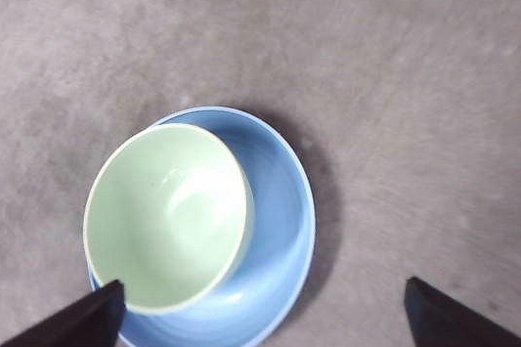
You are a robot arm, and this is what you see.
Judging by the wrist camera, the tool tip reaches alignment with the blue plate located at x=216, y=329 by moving down.
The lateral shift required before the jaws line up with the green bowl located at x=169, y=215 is eight centimetres to the left.
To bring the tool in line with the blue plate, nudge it left.
